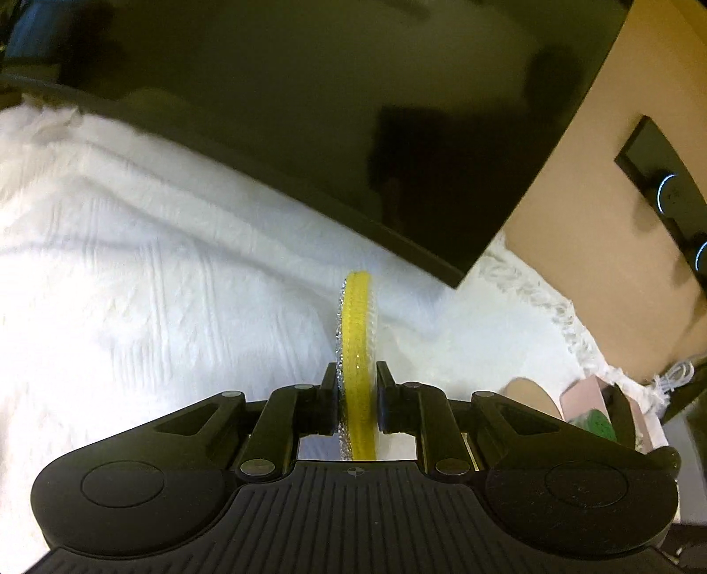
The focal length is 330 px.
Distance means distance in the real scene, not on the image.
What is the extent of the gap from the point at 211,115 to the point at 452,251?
0.798 feet

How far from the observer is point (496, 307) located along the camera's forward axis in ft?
1.191

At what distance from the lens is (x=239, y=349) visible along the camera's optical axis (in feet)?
0.635

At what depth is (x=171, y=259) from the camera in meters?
0.194

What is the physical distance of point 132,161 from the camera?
9.45 inches

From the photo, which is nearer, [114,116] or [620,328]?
[114,116]

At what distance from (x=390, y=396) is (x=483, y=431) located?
3.4 centimetres

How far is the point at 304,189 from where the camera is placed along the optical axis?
271mm

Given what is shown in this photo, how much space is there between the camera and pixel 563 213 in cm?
36.1

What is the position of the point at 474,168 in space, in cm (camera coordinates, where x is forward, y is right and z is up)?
(23.7, 9.2, 9.3)

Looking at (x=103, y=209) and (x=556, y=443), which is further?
(x=103, y=209)

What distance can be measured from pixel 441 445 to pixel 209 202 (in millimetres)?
275

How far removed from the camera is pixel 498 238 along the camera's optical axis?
14.29 inches

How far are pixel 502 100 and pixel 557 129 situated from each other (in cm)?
5.2

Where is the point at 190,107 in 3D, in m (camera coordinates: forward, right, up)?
(0.239, -0.150, 0.161)

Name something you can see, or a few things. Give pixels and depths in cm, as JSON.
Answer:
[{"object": "large dark glossy panel", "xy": [354, 110], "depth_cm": 22.8}]

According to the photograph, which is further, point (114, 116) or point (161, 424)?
point (114, 116)

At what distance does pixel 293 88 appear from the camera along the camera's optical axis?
0.223m
